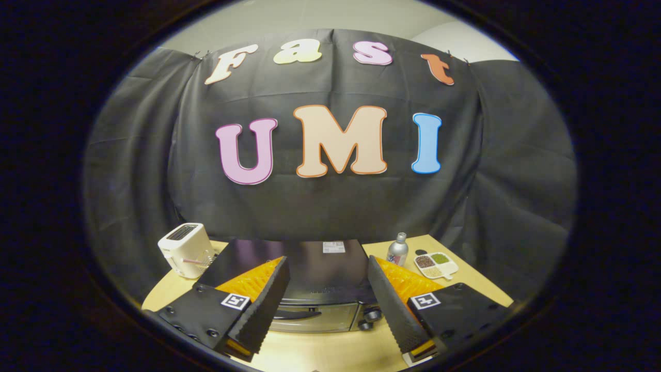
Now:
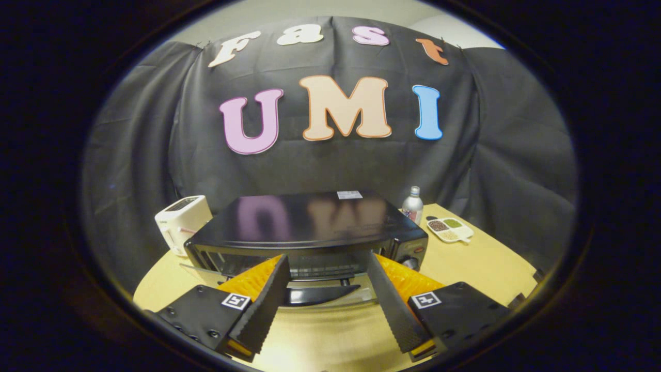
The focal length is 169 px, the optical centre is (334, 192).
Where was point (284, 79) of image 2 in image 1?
[279, 106]
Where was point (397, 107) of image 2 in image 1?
[395, 139]
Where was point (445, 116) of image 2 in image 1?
[445, 146]
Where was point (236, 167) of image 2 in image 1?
[233, 195]
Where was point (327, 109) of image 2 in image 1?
[321, 144]
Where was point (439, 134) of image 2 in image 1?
[436, 167]
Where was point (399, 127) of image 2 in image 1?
[396, 161]
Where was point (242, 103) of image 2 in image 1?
[238, 130]
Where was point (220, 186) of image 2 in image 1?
[218, 211]
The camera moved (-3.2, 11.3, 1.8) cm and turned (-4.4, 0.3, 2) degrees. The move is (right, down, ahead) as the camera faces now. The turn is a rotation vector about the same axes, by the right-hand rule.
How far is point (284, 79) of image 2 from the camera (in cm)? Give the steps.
In image 1: (279, 106)
Lens distortion: too large to triangulate
Depth ≈ 53.0 cm
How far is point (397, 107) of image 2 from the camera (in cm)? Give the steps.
In image 1: (395, 139)
Lens distortion: too large to triangulate
Depth ≈ 60.3 cm
